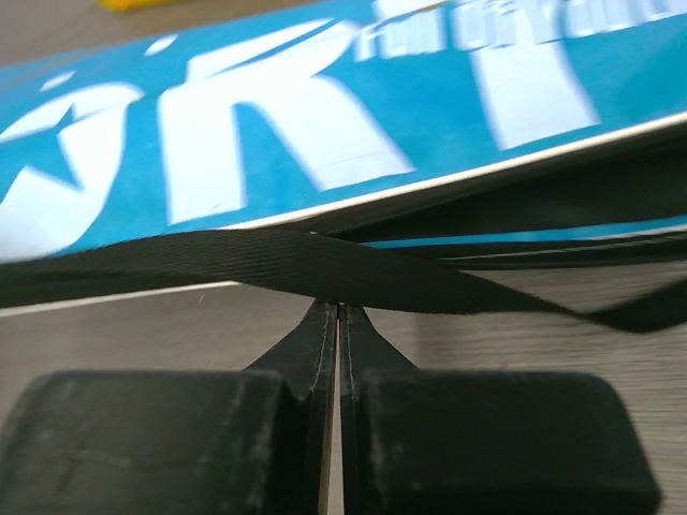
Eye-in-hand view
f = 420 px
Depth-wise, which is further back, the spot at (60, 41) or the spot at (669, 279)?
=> The spot at (60, 41)
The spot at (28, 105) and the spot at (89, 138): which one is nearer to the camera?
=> The spot at (89, 138)
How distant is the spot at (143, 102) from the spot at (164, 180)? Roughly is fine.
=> 0.05 m
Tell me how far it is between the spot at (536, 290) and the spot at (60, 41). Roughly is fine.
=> 0.60 m
